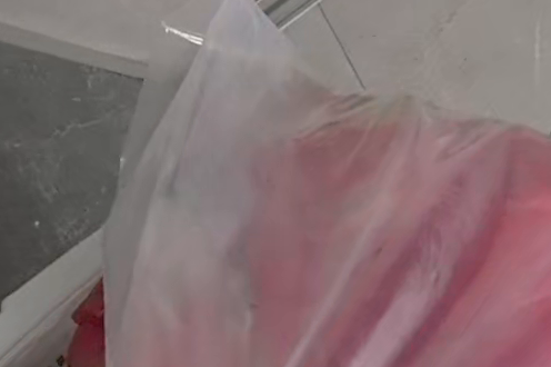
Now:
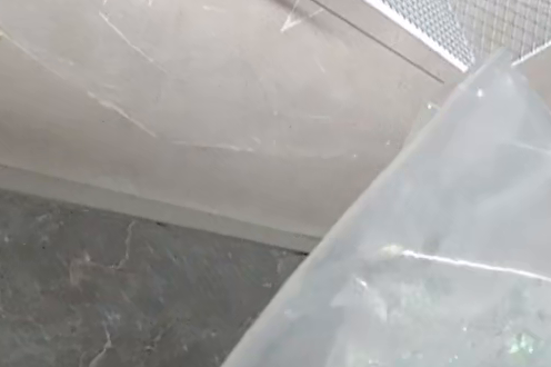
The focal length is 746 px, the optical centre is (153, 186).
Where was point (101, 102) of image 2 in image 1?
out of view
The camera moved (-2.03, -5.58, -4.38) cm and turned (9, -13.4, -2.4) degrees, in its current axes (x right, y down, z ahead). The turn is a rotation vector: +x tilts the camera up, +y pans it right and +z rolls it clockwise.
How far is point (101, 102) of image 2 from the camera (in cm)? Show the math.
Same point in image 1: out of view, so can't triangulate
Estimated depth ≈ 56.5 cm
